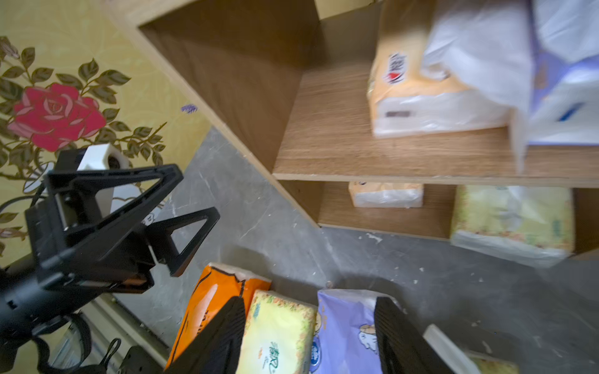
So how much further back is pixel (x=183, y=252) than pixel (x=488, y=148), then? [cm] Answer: 7.6 centimeters.
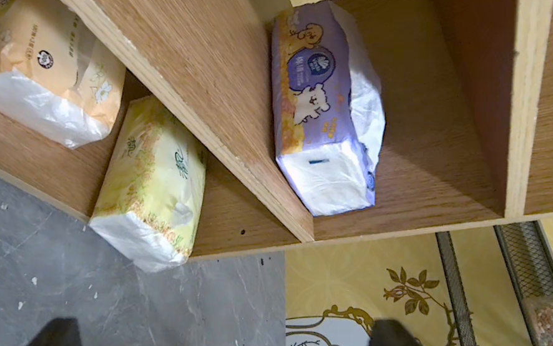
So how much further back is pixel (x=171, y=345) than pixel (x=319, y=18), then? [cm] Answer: 11.0 centimeters.
